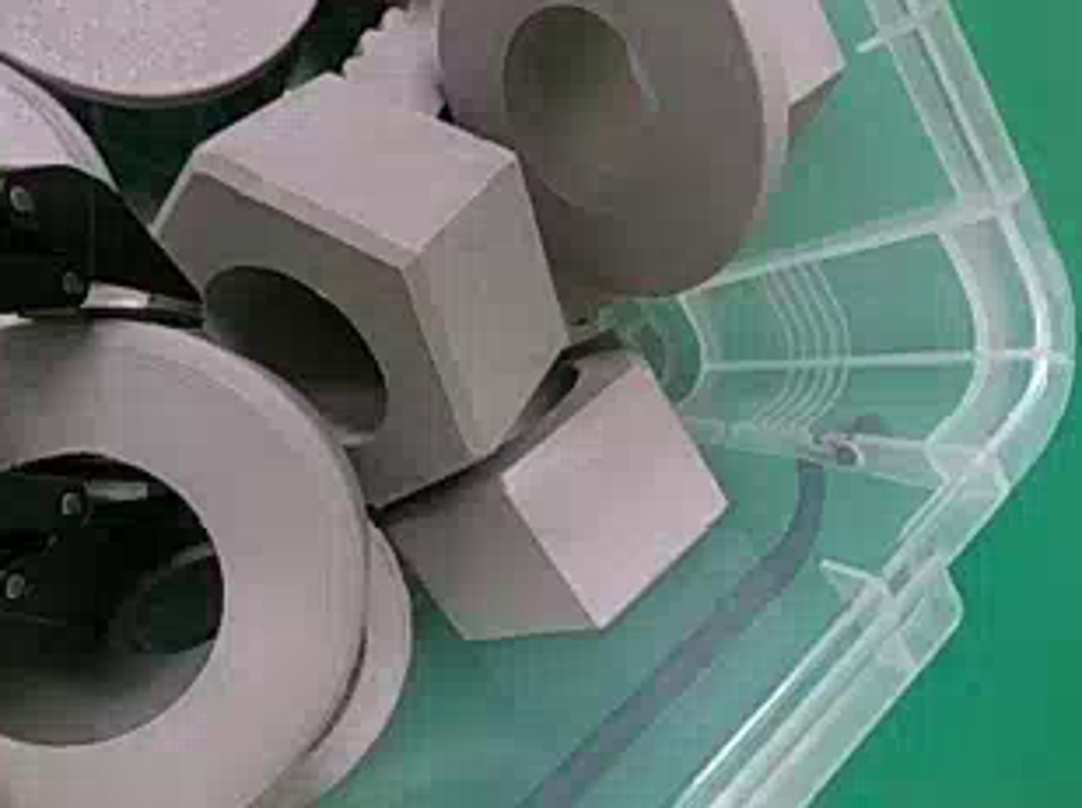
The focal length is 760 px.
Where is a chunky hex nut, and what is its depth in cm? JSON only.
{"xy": [348, 225], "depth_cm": 14.1}
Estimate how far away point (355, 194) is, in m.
0.15
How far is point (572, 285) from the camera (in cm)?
21.2
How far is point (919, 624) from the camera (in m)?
0.17
